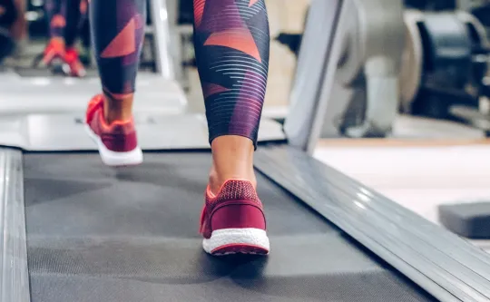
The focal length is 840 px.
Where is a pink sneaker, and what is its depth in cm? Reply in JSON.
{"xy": [234, 220], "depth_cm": 109.3}
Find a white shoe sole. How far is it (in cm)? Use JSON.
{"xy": [237, 241], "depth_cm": 109.5}
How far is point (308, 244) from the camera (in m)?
1.24
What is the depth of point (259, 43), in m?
1.14
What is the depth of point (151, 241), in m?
1.21
